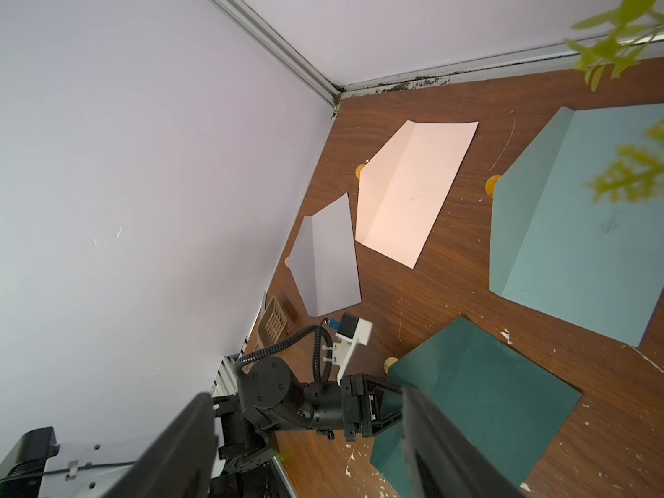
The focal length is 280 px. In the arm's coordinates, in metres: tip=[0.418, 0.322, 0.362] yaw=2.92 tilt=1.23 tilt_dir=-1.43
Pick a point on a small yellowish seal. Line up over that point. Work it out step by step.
Small yellowish seal: at (389, 363)
Spot straight below the gripper: (529, 443)
Offset right in the picture ≈ -0.140 m
Offset up in the picture ≈ 0.098 m
Picture right, in the arm's axes = (cos(yaw), sin(yaw)) = (cos(2.92), sin(2.92)) = (-0.976, 0.220)
Picture up, in the arm's axes = (-sin(yaw), cos(yaw)) = (-0.220, -0.976)
Move = offset right × picture right + offset up × picture up = -0.140 × (-0.976, 0.220) + 0.098 × (-0.220, -0.976) = (0.115, -0.126) m
New position = tip + move = (0.418, 0.322) + (0.115, -0.126) = (0.533, 0.196) m
Length of the move = √(0.115² + (-0.126)²) = 0.171 m
Lined up before the move (within 0.02 m)? 0.171 ≥ 0.02, so no
